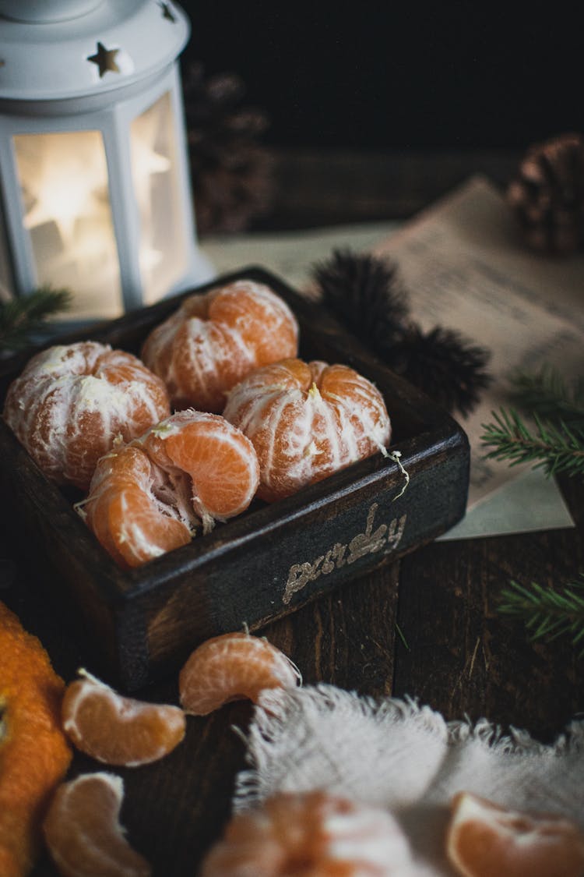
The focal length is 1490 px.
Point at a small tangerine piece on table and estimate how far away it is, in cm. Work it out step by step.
Pixel: (119, 723)
Endpoints: (63, 705), (178, 743)
Size in the image = √((178 − 63)² + (743 − 705)²) = 121 px
Actual size ≈ 3.7 cm
Distance = focal length × actual size ÷ size in the image = 1490 × 3.7 ÷ 121 = 45.6 cm
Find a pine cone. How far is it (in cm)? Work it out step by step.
Pixel: (225, 152)
Endpoints: (198, 64), (237, 231)
Size in the image = √((237 − 198)² + (231 − 64)²) = 171 px
Actual size ≈ 7.9 cm
Distance = focal length × actual size ÷ size in the image = 1490 × 7.9 ÷ 171 = 68.8 cm
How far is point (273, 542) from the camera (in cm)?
46.8
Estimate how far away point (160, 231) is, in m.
0.595
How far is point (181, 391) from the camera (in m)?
0.524
